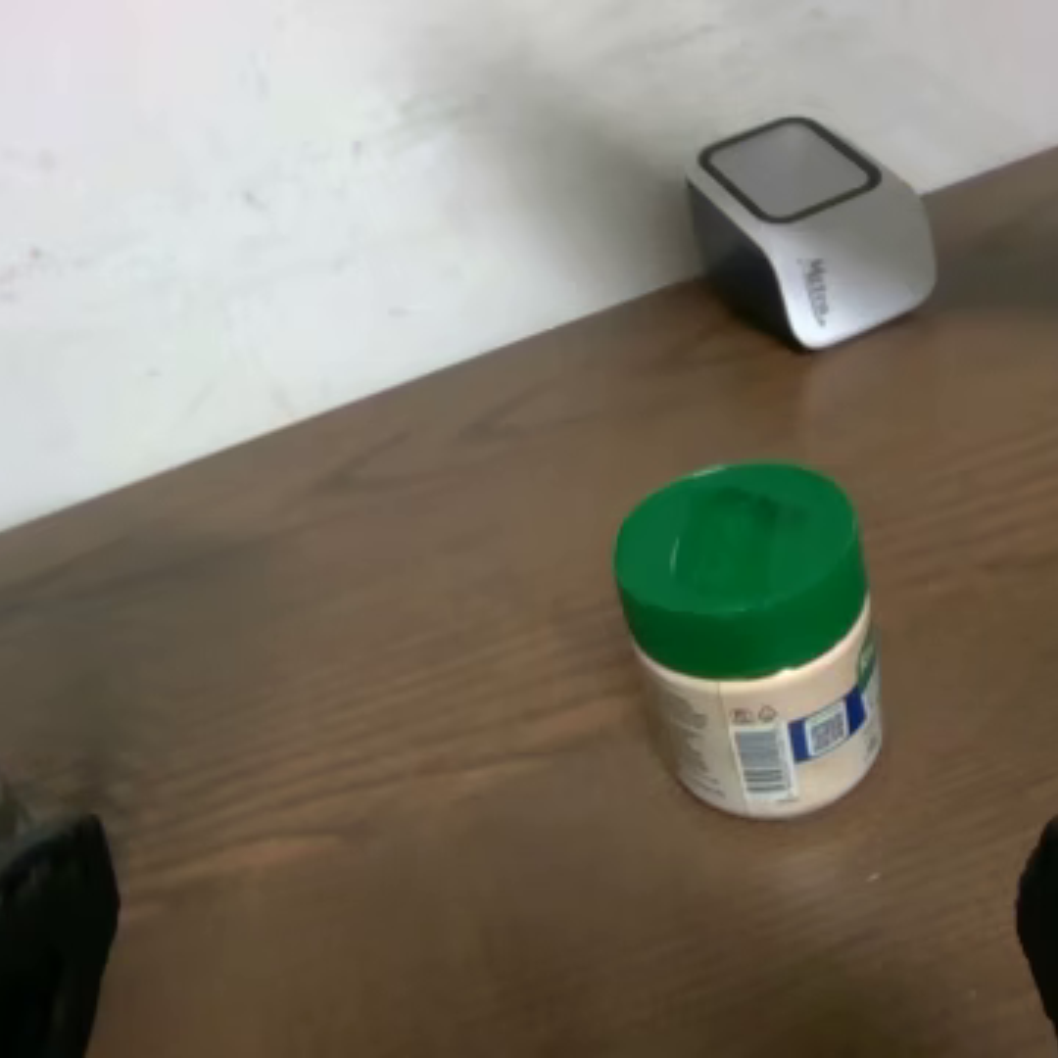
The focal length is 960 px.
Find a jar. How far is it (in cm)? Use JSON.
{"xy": [739, 562], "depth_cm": 24.7}
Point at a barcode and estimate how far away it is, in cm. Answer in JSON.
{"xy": [759, 745], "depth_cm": 25.7}
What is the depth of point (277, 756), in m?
0.36
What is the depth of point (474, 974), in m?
0.27
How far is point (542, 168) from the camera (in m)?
0.56
